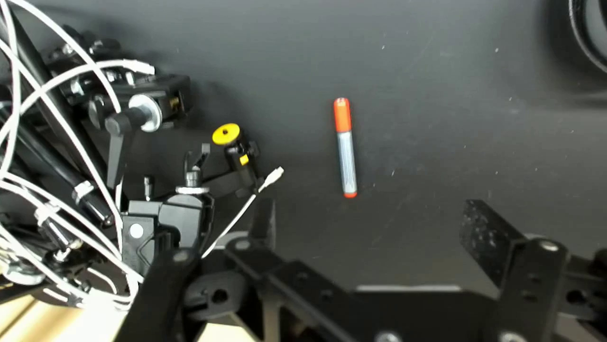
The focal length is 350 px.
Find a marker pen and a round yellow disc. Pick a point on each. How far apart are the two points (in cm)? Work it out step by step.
Marker pen: at (346, 147), depth ≈ 42.3 cm
Round yellow disc: at (229, 136), depth ≈ 40.3 cm
Difference in the image plane ≈ 13.8 cm
Depth difference = 42.3 - 40.3 = 2.0 cm
Straight-line distance = √(difference in the image plane² + depth difference²) = √(13.8² + 2.0²) = 13.9 cm
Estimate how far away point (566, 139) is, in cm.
41.2
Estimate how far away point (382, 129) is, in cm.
42.8
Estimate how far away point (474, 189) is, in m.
0.452
